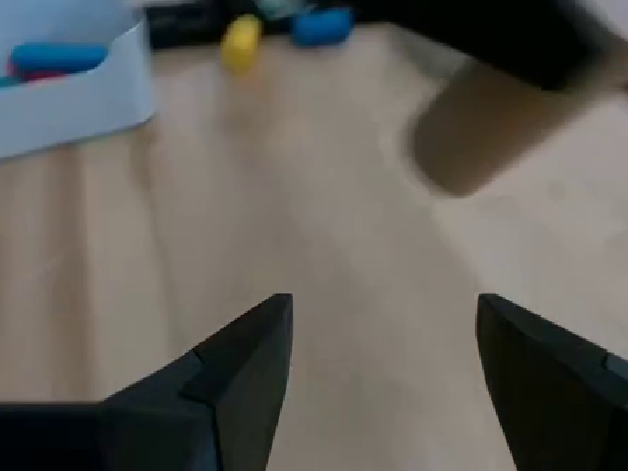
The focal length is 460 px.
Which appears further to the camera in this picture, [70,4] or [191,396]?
[70,4]

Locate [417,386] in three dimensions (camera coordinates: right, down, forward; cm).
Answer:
(5.7, 8.3, 24.7)

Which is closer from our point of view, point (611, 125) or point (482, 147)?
point (482, 147)

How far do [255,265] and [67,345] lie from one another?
115 mm

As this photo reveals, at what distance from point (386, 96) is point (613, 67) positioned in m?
0.372

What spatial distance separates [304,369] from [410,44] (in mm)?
401

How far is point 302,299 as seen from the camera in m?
0.284

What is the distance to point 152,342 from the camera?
0.264 meters

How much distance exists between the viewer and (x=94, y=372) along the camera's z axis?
25.2cm

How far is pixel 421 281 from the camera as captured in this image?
0.964 feet

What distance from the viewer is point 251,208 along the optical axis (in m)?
0.336

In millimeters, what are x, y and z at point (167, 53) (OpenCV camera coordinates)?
(-153, -191, 486)

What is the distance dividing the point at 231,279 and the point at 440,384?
0.141 m

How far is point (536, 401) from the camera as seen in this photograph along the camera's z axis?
7.6cm

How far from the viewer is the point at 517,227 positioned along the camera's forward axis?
1.070ft

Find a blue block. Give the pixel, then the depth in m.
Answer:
[320,28], 0.491 m

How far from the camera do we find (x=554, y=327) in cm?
8.1

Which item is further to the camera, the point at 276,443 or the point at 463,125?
the point at 276,443

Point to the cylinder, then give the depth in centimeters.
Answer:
(522, 111), 9.9 centimeters
